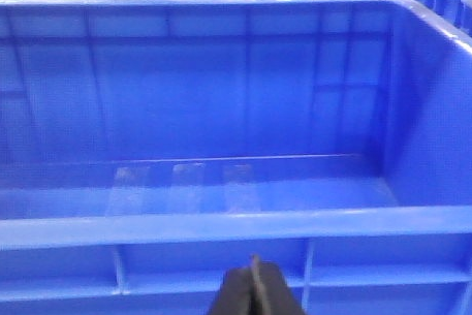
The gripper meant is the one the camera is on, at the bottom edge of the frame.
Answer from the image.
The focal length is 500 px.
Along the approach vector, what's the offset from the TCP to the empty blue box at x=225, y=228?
2.2 inches
